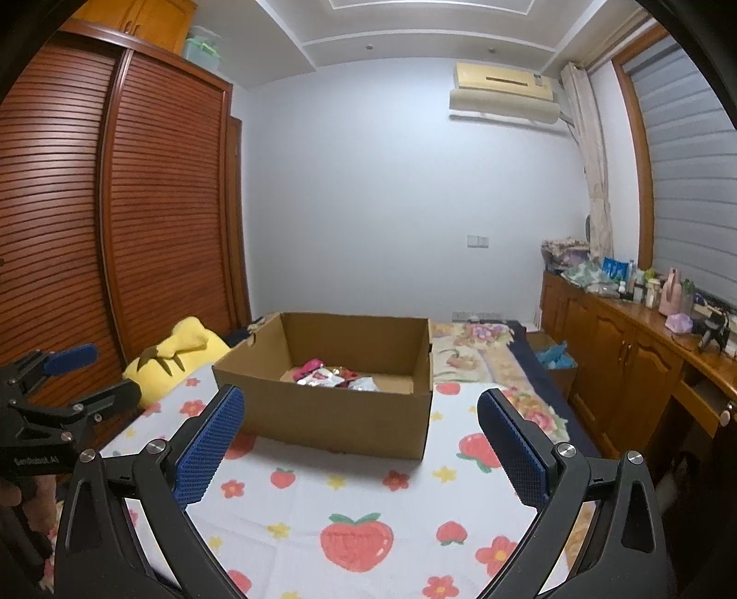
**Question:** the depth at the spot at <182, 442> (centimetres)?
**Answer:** roughly 7 centimetres

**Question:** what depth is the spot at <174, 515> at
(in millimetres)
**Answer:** roughly 40 millimetres

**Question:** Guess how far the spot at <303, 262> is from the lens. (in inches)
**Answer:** roughly 90 inches

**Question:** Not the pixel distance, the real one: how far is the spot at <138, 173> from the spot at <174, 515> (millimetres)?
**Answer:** roughly 1128 millimetres

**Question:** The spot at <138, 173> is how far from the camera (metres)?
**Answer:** roughly 0.70 metres

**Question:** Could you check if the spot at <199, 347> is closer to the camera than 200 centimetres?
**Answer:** yes

